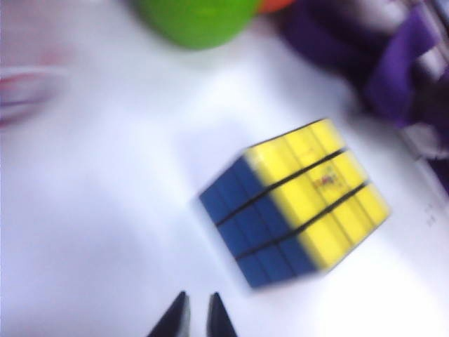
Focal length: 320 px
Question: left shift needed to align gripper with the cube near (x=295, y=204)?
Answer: No

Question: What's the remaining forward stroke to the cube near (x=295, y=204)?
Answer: The cube near (x=295, y=204): 3.8 centimetres.

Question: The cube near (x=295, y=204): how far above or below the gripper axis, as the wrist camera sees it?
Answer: Approximately 0.7 centimetres up.

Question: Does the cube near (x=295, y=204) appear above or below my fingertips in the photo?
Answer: The cube near (x=295, y=204) appears above the fingertips in the photo.

